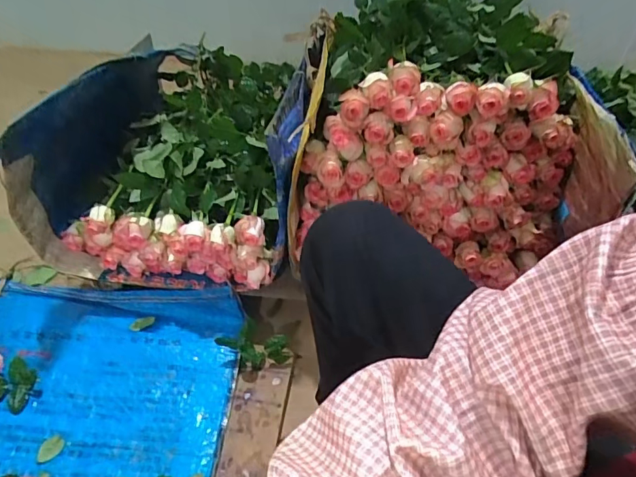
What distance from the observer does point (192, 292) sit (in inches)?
29.13

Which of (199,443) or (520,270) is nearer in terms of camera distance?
(199,443)

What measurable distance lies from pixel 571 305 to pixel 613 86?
1.093m

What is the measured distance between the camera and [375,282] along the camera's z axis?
40.8 centimetres

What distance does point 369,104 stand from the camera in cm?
61.8

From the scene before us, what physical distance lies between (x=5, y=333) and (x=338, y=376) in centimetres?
64.5

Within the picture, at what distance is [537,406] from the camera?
23.6cm

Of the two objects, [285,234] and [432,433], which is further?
[285,234]

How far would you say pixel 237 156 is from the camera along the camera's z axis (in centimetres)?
79.2

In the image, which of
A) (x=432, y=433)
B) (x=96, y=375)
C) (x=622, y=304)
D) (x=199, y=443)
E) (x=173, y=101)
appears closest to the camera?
(x=622, y=304)

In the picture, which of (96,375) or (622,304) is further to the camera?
(96,375)

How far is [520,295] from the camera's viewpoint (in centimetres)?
24.4

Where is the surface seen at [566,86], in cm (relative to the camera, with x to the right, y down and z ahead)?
(39.0, -23.9, 70.8)

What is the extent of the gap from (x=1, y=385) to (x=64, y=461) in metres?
0.178

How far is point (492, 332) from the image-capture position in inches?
9.61

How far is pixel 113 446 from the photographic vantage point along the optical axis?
0.624 m

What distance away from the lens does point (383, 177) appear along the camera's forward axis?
0.645m

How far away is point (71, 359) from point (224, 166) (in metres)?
0.399

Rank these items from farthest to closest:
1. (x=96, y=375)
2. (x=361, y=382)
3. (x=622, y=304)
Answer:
(x=96, y=375)
(x=361, y=382)
(x=622, y=304)

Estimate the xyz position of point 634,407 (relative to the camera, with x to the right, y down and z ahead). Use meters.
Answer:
(0.137, 0.073, 0.195)

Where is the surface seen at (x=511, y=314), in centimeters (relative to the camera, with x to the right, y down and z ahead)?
(10.4, 4.1, 24.2)

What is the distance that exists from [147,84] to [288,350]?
0.566 m

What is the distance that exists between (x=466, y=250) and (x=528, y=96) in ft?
0.758
